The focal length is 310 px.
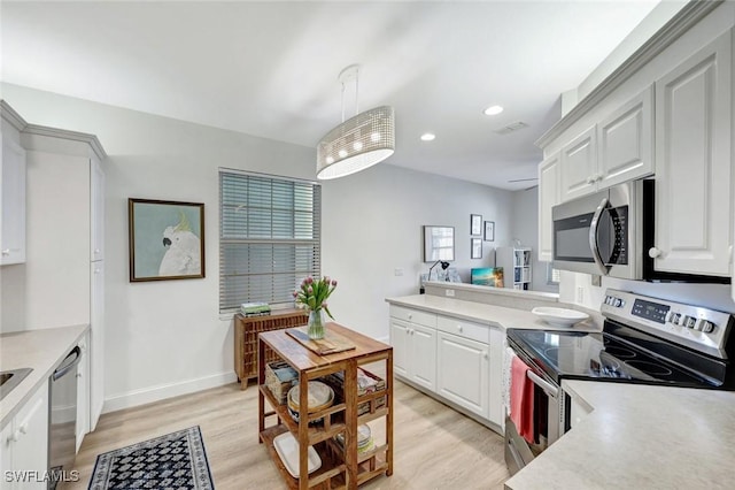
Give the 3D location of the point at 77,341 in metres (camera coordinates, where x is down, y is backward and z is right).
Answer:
(0.60, -1.95, -1.81)

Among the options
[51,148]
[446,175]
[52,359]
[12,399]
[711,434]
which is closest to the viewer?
[711,434]

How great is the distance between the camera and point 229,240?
336 cm

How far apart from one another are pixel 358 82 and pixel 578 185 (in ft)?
5.42

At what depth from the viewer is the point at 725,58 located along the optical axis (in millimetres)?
1006

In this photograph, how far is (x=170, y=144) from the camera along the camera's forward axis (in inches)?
118

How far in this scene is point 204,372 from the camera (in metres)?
3.18

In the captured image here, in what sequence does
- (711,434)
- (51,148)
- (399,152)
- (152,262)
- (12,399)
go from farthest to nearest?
1. (399,152)
2. (152,262)
3. (51,148)
4. (12,399)
5. (711,434)

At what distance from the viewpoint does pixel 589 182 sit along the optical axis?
5.78 ft

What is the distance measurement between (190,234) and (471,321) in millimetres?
2738

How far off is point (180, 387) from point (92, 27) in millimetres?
2920

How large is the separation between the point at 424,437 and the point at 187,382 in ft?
7.61

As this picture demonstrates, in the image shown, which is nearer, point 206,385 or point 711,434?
point 711,434

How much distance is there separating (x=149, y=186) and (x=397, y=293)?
3.39 m

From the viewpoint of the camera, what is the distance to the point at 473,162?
461cm

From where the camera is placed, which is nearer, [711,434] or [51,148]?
[711,434]

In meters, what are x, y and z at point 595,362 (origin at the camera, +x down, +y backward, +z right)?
(0.53, -1.41, 1.03)

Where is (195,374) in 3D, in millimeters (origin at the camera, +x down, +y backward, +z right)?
(1298, -3129, -1725)

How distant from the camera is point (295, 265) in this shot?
3.83 meters

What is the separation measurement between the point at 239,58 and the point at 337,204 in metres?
2.20

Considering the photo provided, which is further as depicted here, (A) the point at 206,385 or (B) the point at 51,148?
(A) the point at 206,385

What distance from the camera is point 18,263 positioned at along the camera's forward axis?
204 centimetres

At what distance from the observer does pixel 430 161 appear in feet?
14.9
